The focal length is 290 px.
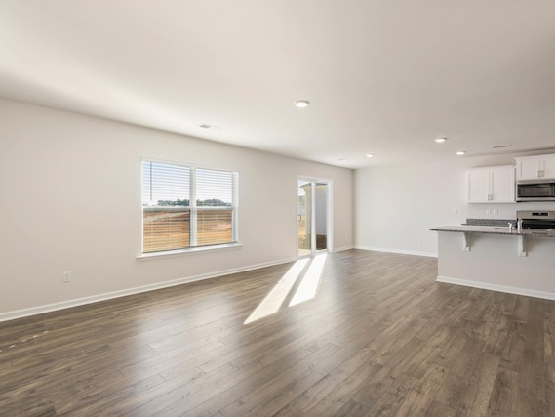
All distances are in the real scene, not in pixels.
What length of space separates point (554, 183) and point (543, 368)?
4.93 m

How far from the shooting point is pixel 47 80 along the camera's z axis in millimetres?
2938

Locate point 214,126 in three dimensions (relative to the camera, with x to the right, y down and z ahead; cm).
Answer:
(-96, -124, 444)

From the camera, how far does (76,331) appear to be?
311 cm

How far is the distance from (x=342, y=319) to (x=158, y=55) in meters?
3.22

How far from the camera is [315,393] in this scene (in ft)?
6.70

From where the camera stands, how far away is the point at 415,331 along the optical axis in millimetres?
3027

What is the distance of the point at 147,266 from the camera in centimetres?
460

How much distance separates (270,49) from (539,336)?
12.4 feet

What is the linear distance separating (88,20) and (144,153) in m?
2.72

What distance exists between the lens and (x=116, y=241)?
4264 mm

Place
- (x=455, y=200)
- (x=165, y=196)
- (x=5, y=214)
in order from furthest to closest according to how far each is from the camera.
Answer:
(x=455, y=200)
(x=165, y=196)
(x=5, y=214)

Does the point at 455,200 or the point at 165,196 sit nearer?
the point at 165,196

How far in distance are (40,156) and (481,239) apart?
21.1ft

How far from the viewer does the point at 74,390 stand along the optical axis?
2123 millimetres

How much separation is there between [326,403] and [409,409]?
0.53 metres

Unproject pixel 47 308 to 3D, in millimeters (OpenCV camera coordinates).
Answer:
(-2857, 1236, 3690)

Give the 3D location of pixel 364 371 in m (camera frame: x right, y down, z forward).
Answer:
(0.69, 1.29, 2.30)

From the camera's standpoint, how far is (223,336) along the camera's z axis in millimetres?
2949

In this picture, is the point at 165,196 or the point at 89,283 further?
the point at 165,196

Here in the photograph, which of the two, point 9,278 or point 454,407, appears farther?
point 9,278

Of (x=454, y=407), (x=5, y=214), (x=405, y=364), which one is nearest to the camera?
(x=454, y=407)

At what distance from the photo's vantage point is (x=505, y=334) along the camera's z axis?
9.68 feet
